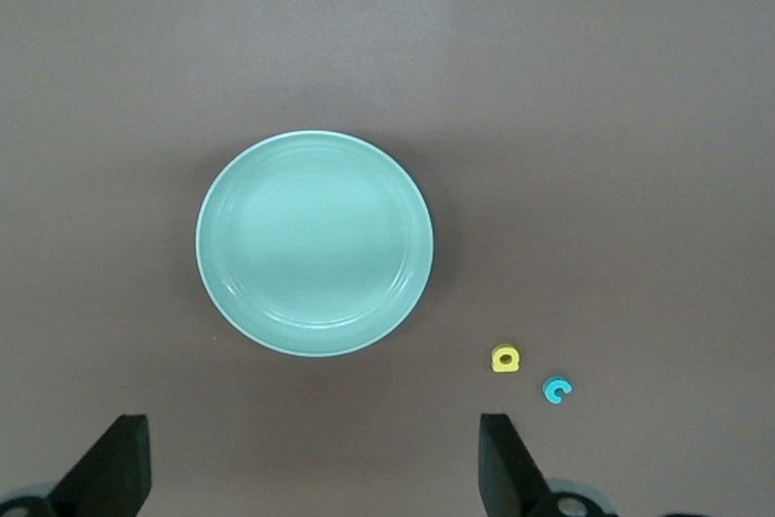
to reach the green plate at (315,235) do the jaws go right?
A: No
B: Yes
A
